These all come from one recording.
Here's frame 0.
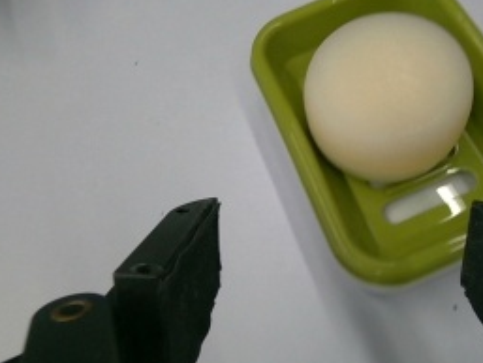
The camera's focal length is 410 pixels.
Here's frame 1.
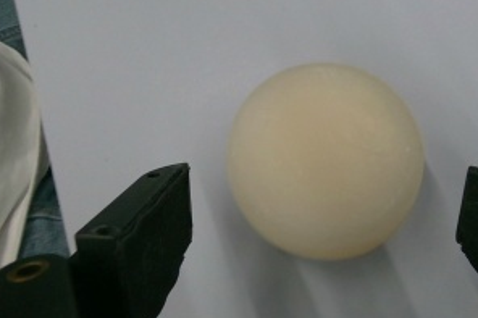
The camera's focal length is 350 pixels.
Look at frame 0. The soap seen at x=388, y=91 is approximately 0.07 meters in width.
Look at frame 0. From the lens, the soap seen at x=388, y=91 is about 0.15 meters away.
